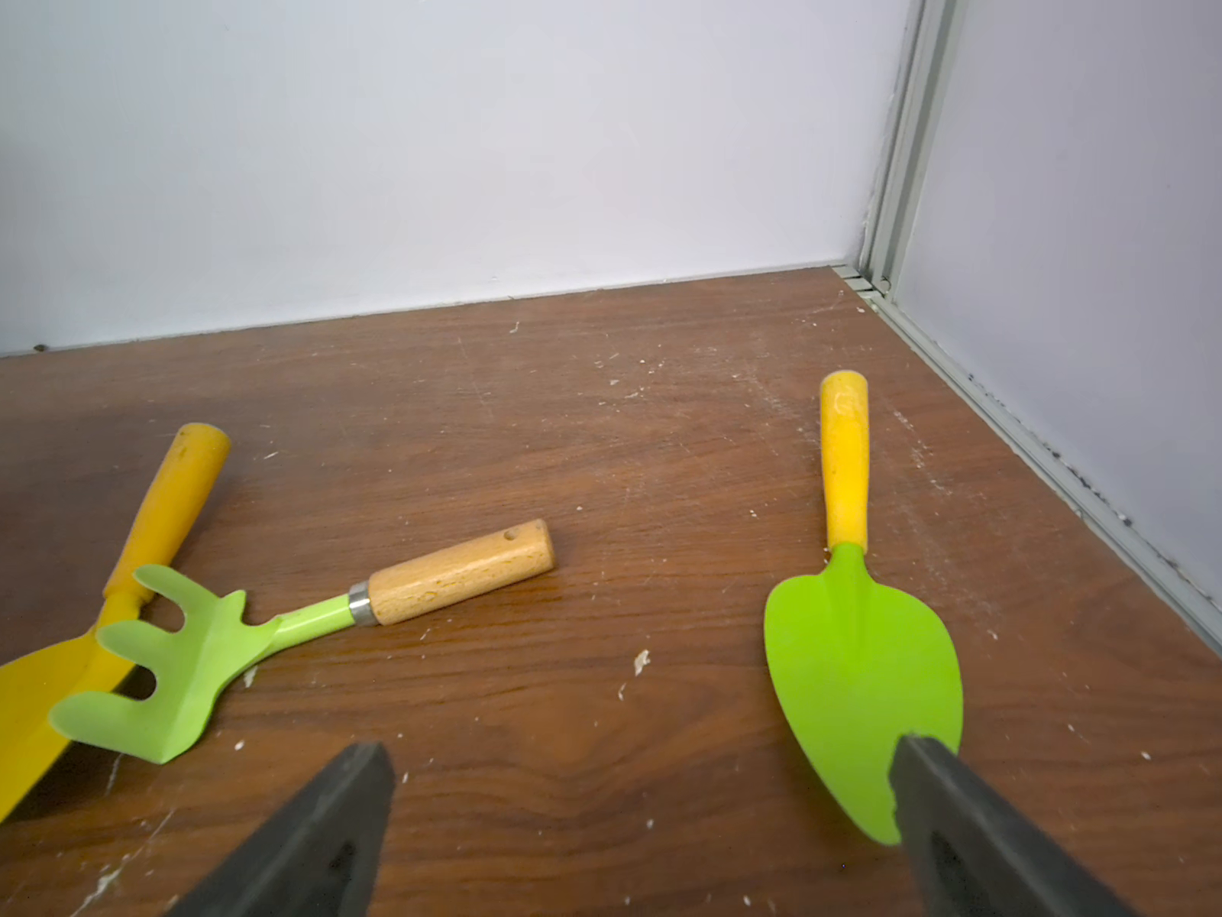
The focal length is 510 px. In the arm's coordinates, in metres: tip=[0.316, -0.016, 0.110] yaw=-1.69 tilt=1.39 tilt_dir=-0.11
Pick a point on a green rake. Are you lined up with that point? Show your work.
Green rake: at (187, 666)
Spot straight below the gripper: below the picture
Gap right in the picture ≈ -0.190 m
Gap up in the picture ≈ 0.077 m
Picture right, in the arm's axes = (cos(yaw), sin(yaw)) = (cos(-1.69), sin(-1.69)) = (-0.119, -0.993)
Picture up, in the arm's axes = (-sin(yaw), cos(yaw)) = (0.993, -0.119)
Move = gap right × picture right + gap up × picture up = -0.190 × (-0.119, -0.993) + 0.077 × (0.993, -0.119) = (0.099, 0.180) m
Goal = tip + move = (0.316, -0.016) + (0.099, 0.180) = (0.415, 0.164) m
Length of the move = √(0.099² + 0.180²) = 0.205 m
Lined up (within 0.02 m)? 0.205 ≥ 0.02, so no
